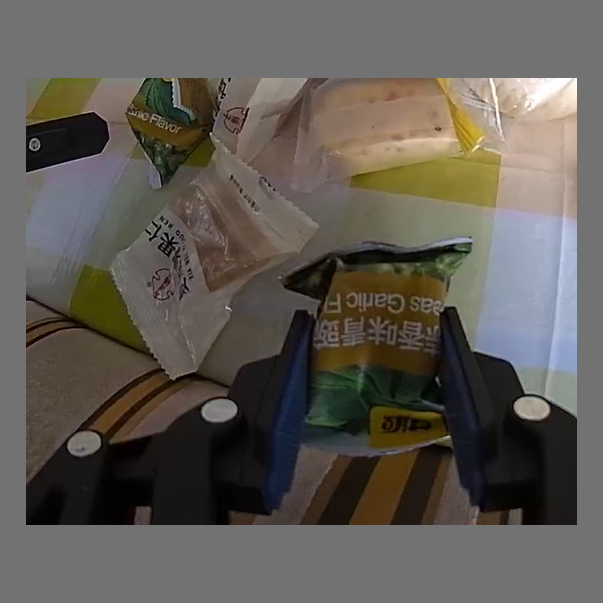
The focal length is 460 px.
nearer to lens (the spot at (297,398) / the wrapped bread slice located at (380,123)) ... The spot at (297,398).
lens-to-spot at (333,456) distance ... 14.0cm.
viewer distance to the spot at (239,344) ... 17.0cm.
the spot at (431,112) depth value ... 15.3cm.
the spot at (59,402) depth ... 14.7cm.
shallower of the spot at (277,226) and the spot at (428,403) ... The spot at (428,403).
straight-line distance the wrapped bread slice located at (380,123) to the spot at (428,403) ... 10.2cm.
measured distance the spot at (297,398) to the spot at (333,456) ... 5.0cm.
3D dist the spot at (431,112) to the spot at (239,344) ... 11.1cm.
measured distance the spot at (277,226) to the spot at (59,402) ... 10.2cm.
